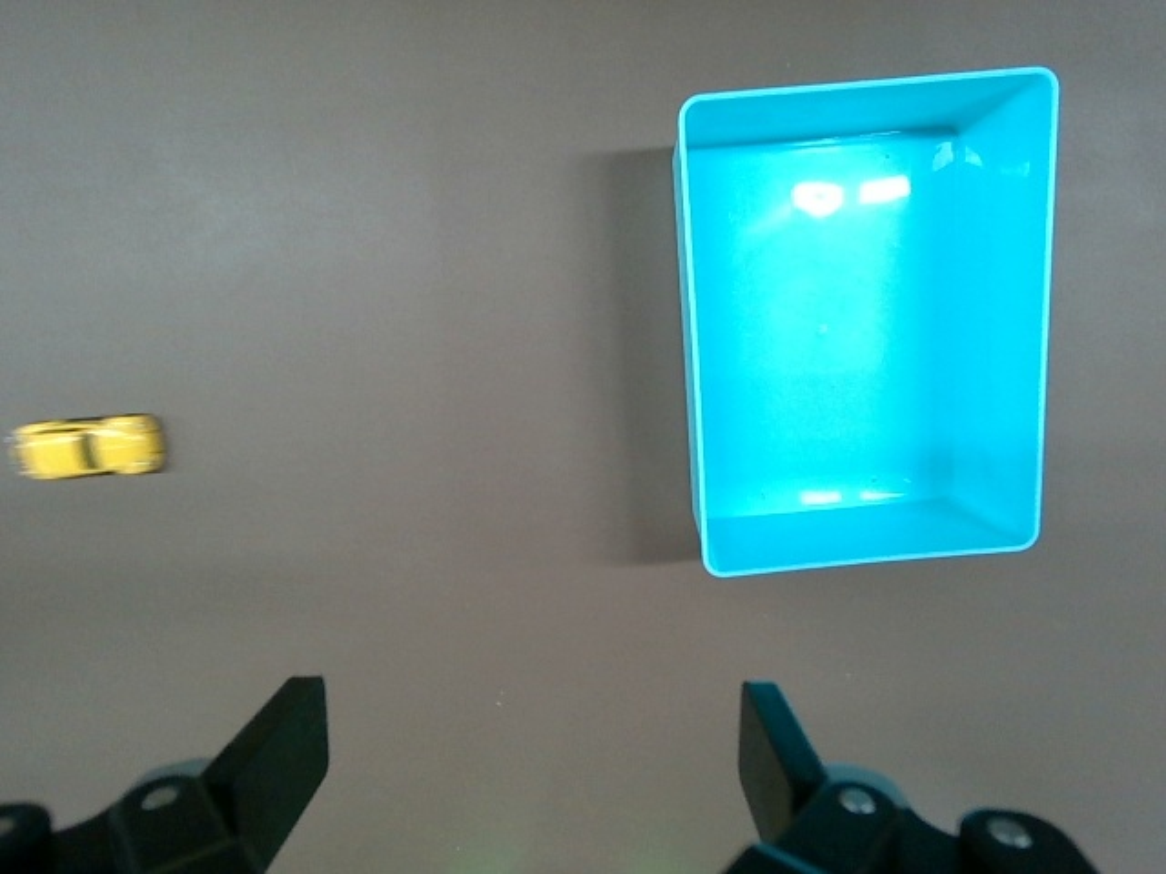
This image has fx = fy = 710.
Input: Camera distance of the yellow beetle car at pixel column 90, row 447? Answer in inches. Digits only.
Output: 22.2
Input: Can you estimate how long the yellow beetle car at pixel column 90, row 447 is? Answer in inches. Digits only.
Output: 4.9
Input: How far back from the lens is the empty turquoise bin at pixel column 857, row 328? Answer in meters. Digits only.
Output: 0.566
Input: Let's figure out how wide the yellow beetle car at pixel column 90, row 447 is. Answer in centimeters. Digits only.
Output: 4.6
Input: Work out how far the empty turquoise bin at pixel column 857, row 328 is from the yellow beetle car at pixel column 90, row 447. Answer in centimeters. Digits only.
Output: 62.7
